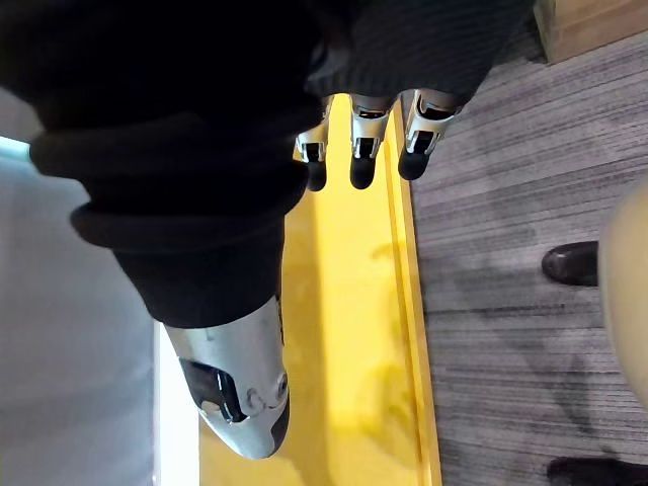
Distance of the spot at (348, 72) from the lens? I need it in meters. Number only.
0.060
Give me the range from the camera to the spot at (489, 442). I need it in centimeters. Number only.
53.4
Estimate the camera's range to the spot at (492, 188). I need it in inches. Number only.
22.4
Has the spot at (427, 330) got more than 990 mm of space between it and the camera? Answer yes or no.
no
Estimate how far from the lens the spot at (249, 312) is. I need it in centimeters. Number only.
5.9
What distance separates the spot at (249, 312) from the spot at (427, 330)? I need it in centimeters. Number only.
61.0
